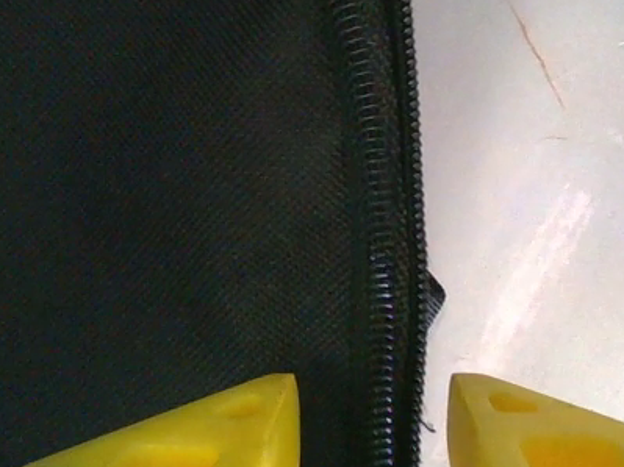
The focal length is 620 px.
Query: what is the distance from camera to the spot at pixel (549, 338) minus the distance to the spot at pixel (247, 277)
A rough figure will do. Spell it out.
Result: Fifty millimetres
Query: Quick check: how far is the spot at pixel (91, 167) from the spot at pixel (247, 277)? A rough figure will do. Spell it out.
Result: Fifty-three millimetres
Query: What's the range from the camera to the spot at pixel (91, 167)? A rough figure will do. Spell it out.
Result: One hundred fifty-seven millimetres
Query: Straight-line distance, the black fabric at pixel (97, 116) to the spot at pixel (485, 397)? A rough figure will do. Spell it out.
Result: One hundred seventeen millimetres
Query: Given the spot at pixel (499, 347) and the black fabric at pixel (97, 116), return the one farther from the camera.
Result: The spot at pixel (499, 347)
